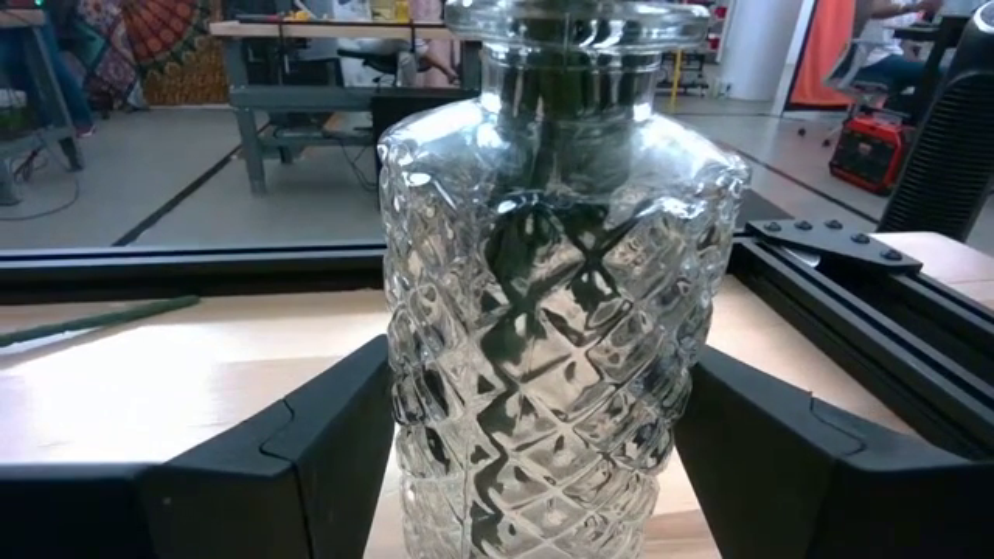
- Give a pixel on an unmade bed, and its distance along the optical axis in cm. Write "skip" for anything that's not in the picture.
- skip
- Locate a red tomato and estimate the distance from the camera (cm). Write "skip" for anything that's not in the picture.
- skip
- Find a black frame rail. Give the pixel, then the depth in cm. Write "skip" for anything that's not in the picture.
- [881, 329], 21.2cm
